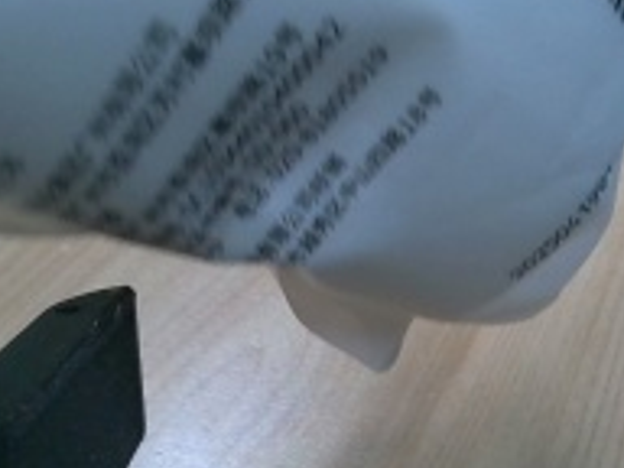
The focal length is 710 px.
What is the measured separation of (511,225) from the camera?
8.0 cm

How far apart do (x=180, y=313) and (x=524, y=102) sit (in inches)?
4.62

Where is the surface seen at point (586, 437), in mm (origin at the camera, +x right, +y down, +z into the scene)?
(59, 44, 148)

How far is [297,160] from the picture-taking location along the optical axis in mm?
68

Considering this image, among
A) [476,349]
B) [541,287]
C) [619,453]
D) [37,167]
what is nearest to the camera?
[37,167]

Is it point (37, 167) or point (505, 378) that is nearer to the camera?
point (37, 167)

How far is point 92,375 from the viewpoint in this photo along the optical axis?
3.09 inches

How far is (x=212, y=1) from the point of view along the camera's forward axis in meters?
0.059

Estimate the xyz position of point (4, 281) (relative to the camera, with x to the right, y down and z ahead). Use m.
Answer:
(-0.076, 0.012, 0.177)

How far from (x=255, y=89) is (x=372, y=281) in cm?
2.7

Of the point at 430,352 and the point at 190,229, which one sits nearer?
the point at 190,229

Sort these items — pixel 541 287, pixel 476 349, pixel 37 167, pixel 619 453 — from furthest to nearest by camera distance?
pixel 476 349 → pixel 619 453 → pixel 541 287 → pixel 37 167

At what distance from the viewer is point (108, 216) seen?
0.217 ft

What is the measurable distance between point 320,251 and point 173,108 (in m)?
0.021

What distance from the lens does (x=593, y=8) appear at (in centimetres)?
7.2

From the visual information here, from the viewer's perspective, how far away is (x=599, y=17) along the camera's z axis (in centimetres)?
7.3

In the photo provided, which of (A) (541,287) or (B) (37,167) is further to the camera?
(A) (541,287)

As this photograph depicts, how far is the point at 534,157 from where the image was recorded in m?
0.076

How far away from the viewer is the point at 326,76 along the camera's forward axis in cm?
6.4

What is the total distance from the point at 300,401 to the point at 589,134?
93mm

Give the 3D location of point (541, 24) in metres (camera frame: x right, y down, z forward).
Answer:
(0.022, -0.020, 0.068)

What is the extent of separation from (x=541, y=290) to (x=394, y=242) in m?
0.026

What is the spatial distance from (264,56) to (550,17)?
2.8 cm
